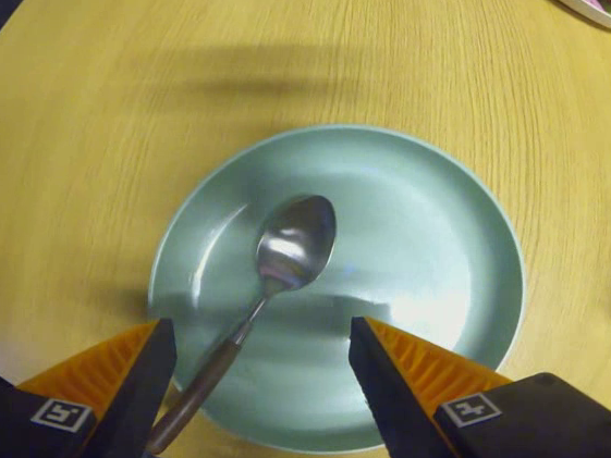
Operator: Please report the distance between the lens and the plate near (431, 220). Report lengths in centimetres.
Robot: ~19.5 centimetres.
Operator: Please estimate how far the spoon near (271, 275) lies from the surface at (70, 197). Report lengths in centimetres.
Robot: ~16.4 centimetres.
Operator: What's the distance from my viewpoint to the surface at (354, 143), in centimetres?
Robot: ~19.2 centimetres.
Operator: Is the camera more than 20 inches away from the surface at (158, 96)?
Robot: No.
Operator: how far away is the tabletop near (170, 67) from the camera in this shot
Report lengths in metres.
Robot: ~0.231 metres.
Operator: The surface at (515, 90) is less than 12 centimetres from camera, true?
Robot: No.
